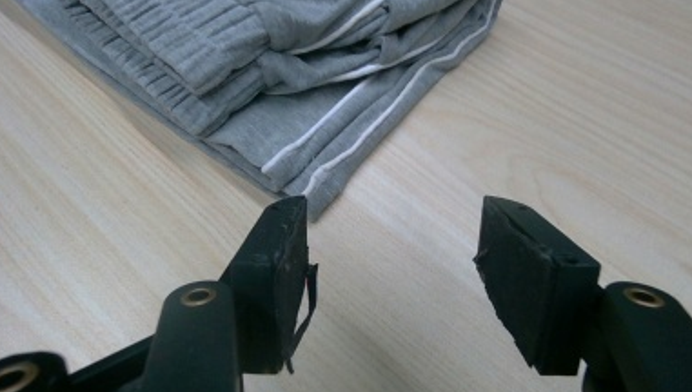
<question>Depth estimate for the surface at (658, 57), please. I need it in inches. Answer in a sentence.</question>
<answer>The range from the camera to the surface at (658, 57) is 9.0in.</answer>
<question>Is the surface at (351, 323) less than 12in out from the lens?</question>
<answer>yes</answer>
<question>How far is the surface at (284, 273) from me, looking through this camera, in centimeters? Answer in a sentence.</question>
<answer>Measured from the camera, the surface at (284, 273) is 7.4cm away.</answer>
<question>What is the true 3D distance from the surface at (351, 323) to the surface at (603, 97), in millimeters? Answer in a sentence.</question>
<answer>The vector from the surface at (351, 323) to the surface at (603, 97) has a length of 183mm.</answer>
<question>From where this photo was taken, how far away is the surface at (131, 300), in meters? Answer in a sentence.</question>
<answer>The camera is separated from the surface at (131, 300) by 0.146m.</answer>
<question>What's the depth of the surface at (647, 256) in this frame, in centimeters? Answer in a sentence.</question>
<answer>From where the picture was taken, the surface at (647, 256) is about 16.1cm away.</answer>
